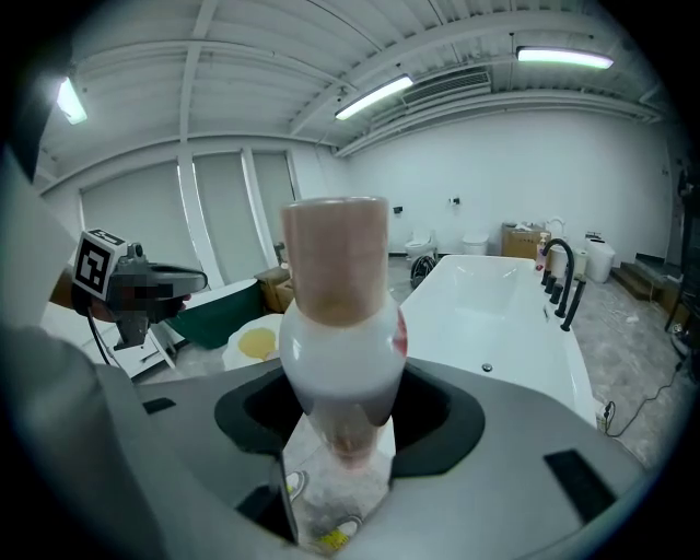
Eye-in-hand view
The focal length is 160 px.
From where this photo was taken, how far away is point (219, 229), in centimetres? About 207.0 cm
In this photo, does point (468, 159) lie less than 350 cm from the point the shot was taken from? Yes
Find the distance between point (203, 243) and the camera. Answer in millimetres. About 1908 mm
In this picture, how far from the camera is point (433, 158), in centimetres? About 242.0 cm
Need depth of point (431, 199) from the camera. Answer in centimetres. About 276.6 cm
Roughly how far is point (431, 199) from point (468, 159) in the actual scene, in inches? About 38.8 in
